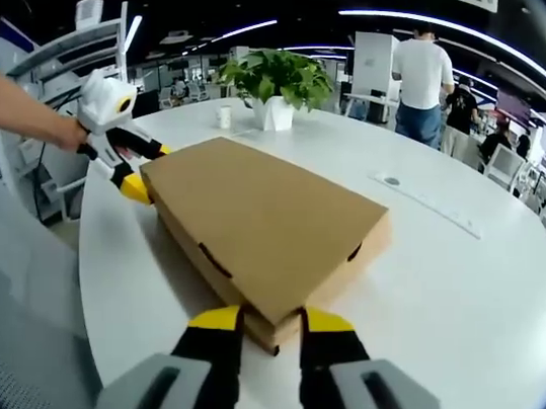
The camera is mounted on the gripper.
Of the spot at pixel <150, 77> and the spot at pixel <209, 237>, the one nearer the lens is the spot at pixel <209, 237>.
The spot at pixel <209, 237> lies at a distance from the spot at pixel <366, 263> of about 123 mm.
Measured from the camera, the spot at pixel <144, 142> is 282 mm away.
The spot at pixel <412, 327> lies at roughly 165 mm from the camera.
Seen from the camera, of the spot at pixel <337, 189> and the spot at pixel <366, 263> the further one is the spot at pixel <337, 189>.
The estimated depth of the spot at pixel <265, 352> from the camera is 158 mm.
